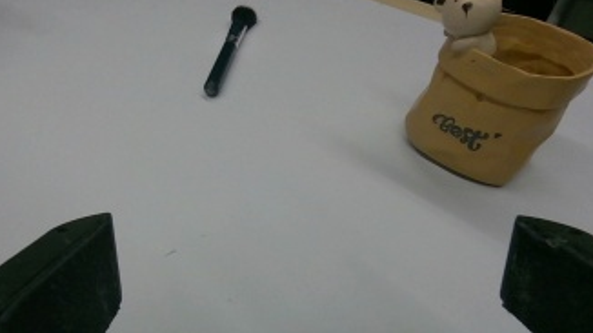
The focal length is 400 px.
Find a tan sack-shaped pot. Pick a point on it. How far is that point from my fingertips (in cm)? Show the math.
Where the fingertips would meet: at (306, 233), depth ~ 11.2 cm
Tan sack-shaped pot: at (495, 99), depth ~ 20.8 cm
Forward = object depth - fingertip depth = 20.8 - 11.2 = 9.6 cm
Right of the fingertips ~ 10.8 cm
Down from the fingertips ~ -6.4 cm
Total distance = sqrt(forward**2 + right**2 + down**2) = sqrt(9.6**2 + 10.8**2 + (-6.4)**2) = 15.8 cm
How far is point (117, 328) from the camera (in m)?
0.18
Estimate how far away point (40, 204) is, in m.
0.23
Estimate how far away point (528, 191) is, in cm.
24.7
